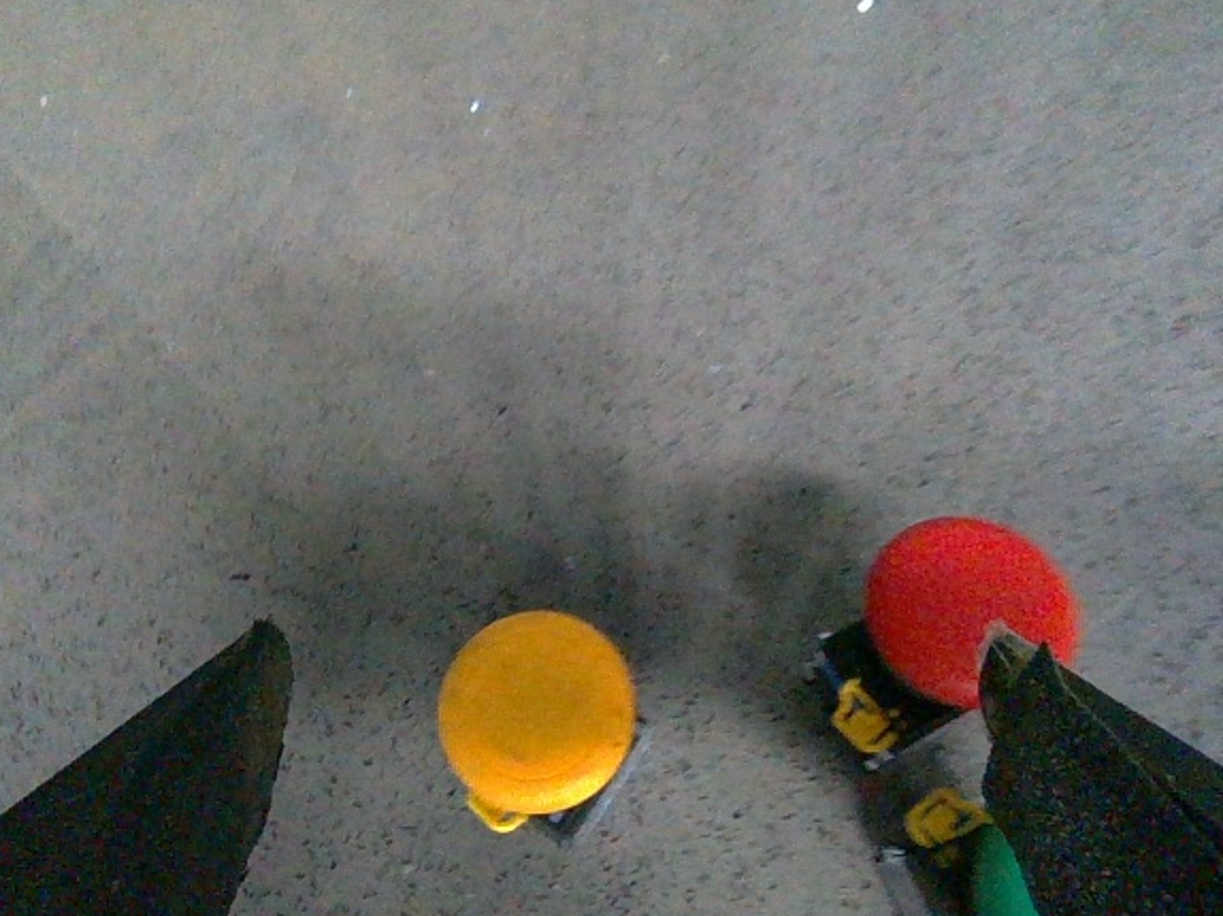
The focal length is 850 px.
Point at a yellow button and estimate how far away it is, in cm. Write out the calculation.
Position in the image: (535, 712)
Edge pixels: (537, 610), (537, 816)
Size in the image = 816 − 610 = 206 px
Real size ≈ 3.7 cm
Depth = focal length × real size ÷ size in the image = 850 × 3.7 ÷ 206 = 15.3 cm
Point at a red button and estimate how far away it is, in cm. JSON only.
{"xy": [968, 612], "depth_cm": 16.5}
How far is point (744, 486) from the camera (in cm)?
25.8
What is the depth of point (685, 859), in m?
0.21
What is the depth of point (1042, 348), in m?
0.27
